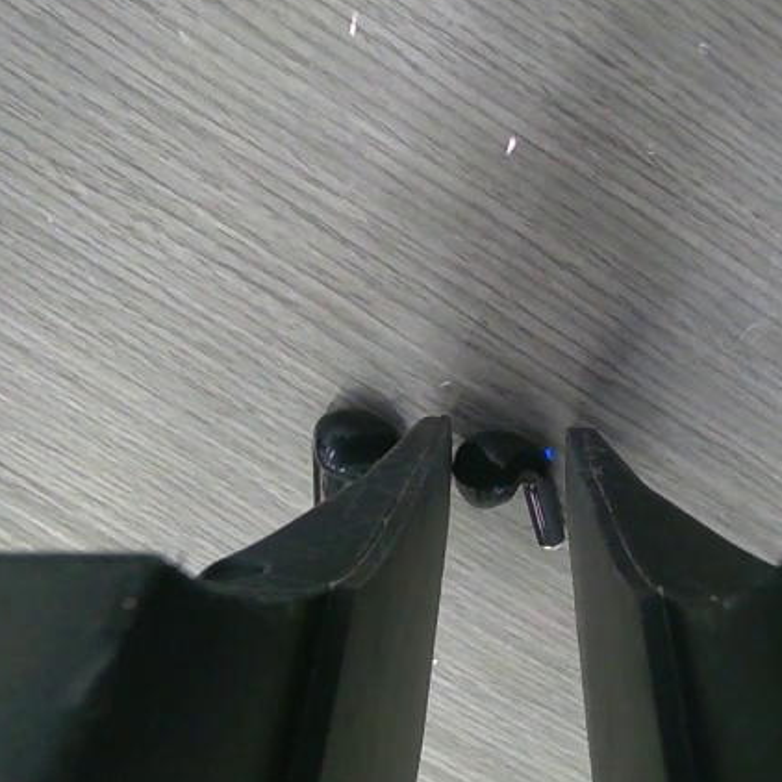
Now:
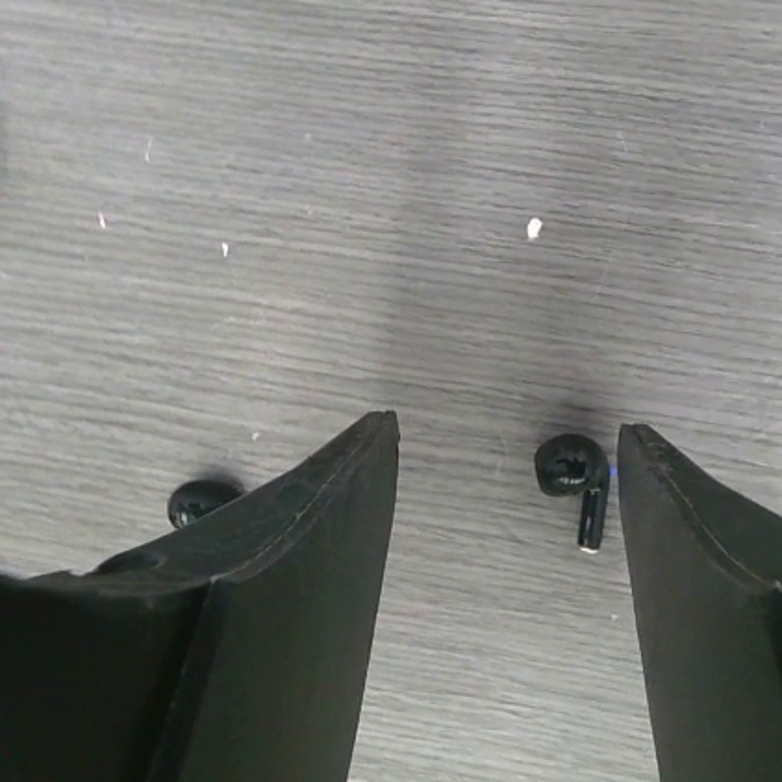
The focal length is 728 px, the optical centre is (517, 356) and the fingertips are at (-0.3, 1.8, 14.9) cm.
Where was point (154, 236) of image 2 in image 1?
[421, 81]
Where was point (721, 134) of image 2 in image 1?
out of view
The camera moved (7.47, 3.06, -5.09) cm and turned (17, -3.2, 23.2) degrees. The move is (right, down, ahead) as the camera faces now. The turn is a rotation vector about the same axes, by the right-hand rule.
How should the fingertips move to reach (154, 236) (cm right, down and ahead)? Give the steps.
Match in image 1: (421, 81)
Lens distortion: small
Corrected for the turn = (421, 81) rotated by (-17, 3.2, -23.2) degrees = (413, 352)
Disparity in x = 413 - 154 = 259 px
Pixels from centre = 413 - 517 = -104 px
Depth = (focal length * move right - pixels from centre * move ahead) / disparity = (728 * 7.47 - (-104) * (-5.09)) / 259 = (5438.16 - 529.36) / 259 = 4908.8 / 259 = 19.0 cm
Right of the camera = (x - centre x) * depth / focal length = (154 - 517) * 19.0 / 728 = -9.5 cm
Down from the camera = (y - centre y) * depth / focal length = (236 - 356) * 19.0 / 728 = -3.1 cm
Offset = (right, down, depth) - fingertips = (-9.5, -3.1, 19.0) - (-0.3, 1.8, 14.9) = (-9.2, -4.9, 4.1) cm
Between the fingers? no
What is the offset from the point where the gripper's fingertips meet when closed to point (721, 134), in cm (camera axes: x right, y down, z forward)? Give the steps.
Match in image 1: out of view, so can't triangulate
Depth by eye: about 17.2 cm
Right of the camera = (x - centre x) * depth / focal length = (721 - 517) * 17.2 / 728 = 4.8 cm
Down from the camera = (y - centre y) * depth / focal length = (134 - 356) * 17.2 / 728 = -5.2 cm
Offset = (right, down, depth) - fingertips = (4.8, -5.2, 17.2) - (-0.3, 1.8, 14.9) = (5.1, -7.0, 2.3) cm
Between the fingers? no
